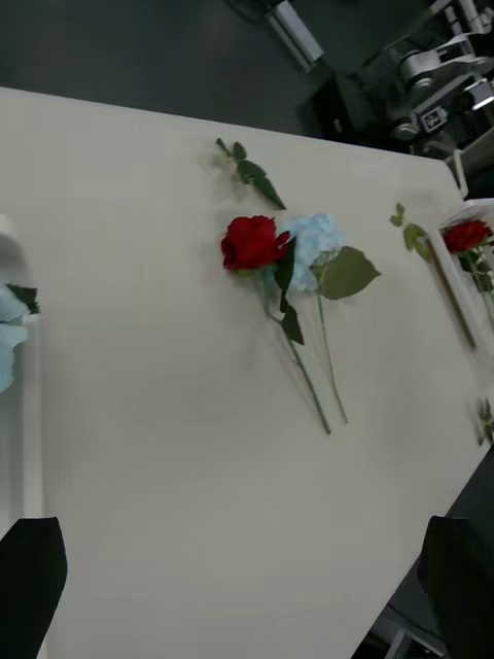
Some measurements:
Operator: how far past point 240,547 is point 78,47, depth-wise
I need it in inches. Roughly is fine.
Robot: 42in
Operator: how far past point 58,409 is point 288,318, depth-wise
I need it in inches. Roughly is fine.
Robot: 6in
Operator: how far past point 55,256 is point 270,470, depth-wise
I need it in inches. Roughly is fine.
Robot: 3in
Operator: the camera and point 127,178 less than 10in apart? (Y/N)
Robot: N
